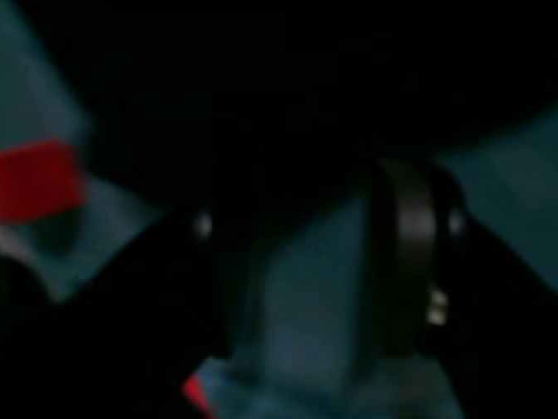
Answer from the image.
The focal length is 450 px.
Q1. Please report the distance between the lens and the black t-shirt at (319, 39). No need to be exact.
A1. 11 cm.

Q2. Camera distance of the spot at pixel (42, 99)? No need to be exact.
A2. 21 cm.

Q3. Say the depth of the spot at pixel (25, 228). No need to be exact.
A3. 28 cm.

Q4. i need the depth for the spot at pixel (51, 78)
No need to be exact.
A4. 20 cm.

Q5. The spot at pixel (294, 356) or the spot at pixel (353, 320): which one is farther away from the camera?
A5. The spot at pixel (294, 356).

Q6. What distance is the spot at pixel (421, 415) from the camera at? No need to be exact.
A6. 14 cm.

